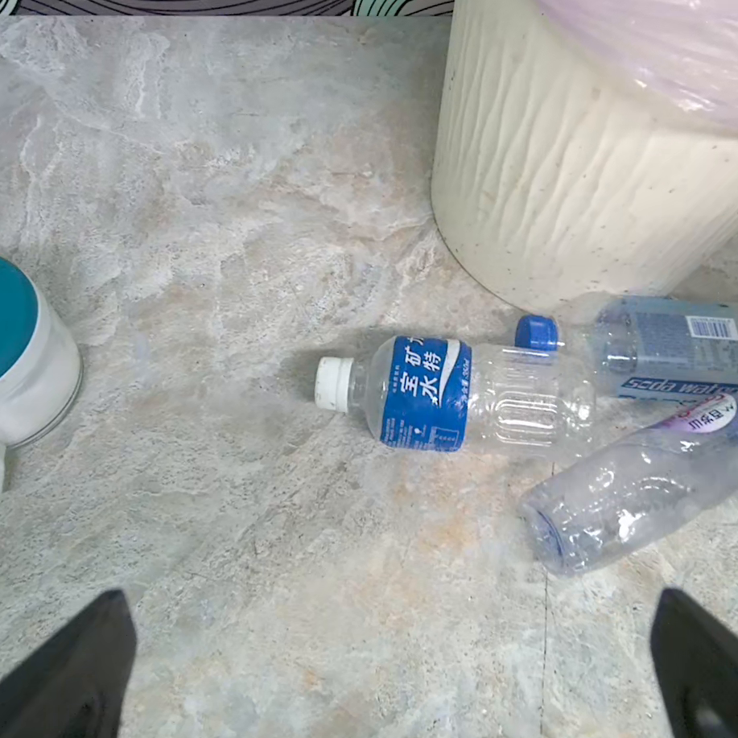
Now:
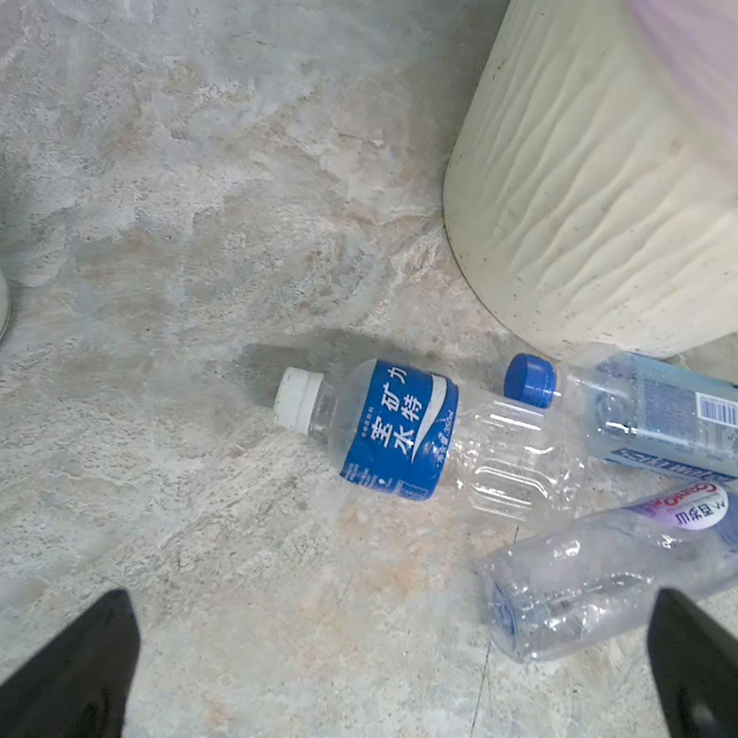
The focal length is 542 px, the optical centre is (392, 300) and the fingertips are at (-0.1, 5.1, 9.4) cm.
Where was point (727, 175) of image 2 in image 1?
[640, 102]
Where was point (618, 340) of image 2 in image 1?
[606, 285]
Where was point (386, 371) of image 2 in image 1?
[405, 339]
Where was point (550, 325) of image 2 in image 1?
[545, 288]
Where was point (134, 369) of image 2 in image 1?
[191, 397]
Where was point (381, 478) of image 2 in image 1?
[416, 428]
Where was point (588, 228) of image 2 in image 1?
[550, 185]
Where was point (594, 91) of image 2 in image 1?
[524, 68]
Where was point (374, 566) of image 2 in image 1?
[428, 526]
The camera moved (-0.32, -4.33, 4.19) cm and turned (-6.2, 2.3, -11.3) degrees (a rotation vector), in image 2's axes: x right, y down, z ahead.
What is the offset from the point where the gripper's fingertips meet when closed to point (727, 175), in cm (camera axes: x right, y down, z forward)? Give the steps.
Same point in image 1: (640, 102)
Lens distortion: small, but non-square pixels can throw off triangulation
Estimated depth ≈ 19.3 cm
Right of the camera ≈ 12.0 cm
Down from the camera ≈ -4.2 cm
From the fingertips = (right, down, depth) − fingertips = (12.0, -4.2, 19.3) − (-0.1, 5.1, 9.4) = (12.1, -9.3, 9.9) cm
Would the fingertips close on that exact spot? no
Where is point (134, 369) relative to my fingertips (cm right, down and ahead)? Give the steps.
Same point in image 1: (191, 397)
Lens distortion: small
Corrected for the turn = (191, 397) rotated by (6.2, -2.3, 11.3) degrees = (158, 295)
Disparity in y = 295 − 369 = -74 px
Pixels from centre = 295 − 300 = -5 px
Depth = (focal length × move down − pixels from centre × move ahead) ÷ disparity = (542 × (-4.33) − (-5) × 4.19) ÷ (-74) = (-2346.86 − (-20.95)) ÷ (-74) = -2325.91 ÷ (-74) = 31.4 cm
Right of the camera ≈ -15.0 cm
Down from the camera ≈ 3.7 cm
From the fingertips = (right, down, depth) − fingertips = (-15.0, 3.7, 31.4) − (-0.1, 5.1, 9.4) = (-14.9, -1.4, 22.0) cm
Would the fingertips close on that exact spot? no
